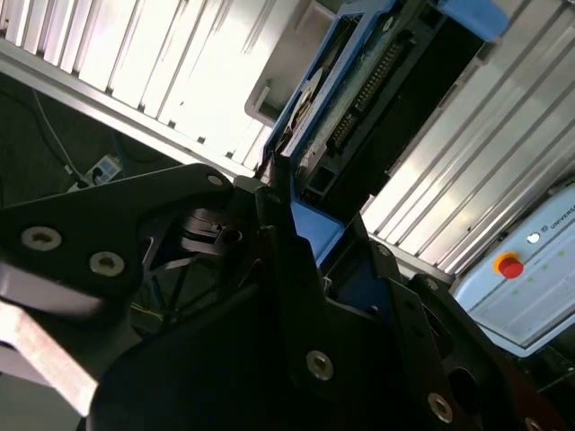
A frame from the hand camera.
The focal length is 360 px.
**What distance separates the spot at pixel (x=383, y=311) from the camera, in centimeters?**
~9.6 centimeters

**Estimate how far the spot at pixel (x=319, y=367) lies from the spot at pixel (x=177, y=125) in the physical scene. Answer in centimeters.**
~42.6 centimeters

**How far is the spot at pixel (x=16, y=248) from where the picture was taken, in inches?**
~2.4 inches

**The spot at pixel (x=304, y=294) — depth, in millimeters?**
~79 millimeters

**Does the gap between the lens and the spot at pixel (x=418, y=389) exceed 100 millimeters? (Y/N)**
N

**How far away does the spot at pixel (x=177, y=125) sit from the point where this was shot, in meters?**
~0.443 meters

